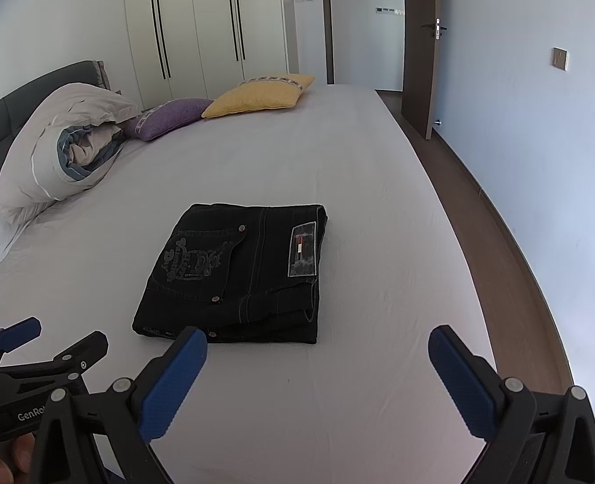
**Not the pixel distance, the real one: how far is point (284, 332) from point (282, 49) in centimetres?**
216.8 cm

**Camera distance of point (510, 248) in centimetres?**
107.9 cm

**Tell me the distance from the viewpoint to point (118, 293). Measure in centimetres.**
38.0 cm

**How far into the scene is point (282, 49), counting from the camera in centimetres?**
173.9 cm

